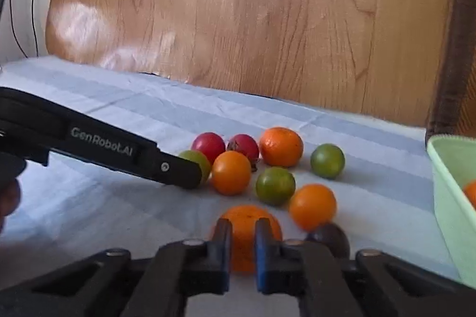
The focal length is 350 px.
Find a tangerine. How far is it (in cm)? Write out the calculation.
Position in the image: (282, 148)
Edges: (258, 145), (303, 149)
Size in the image = √((303 - 258)² + (149 - 145)²) = 45 px
Actual size ≈ 3.8 cm
Distance from the camera = focal length · actual size / size in the image = 350 · 3.8 / 45 = 29.6 cm
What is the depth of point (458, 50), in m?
0.347
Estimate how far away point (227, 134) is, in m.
0.360
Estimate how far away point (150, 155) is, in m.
0.173
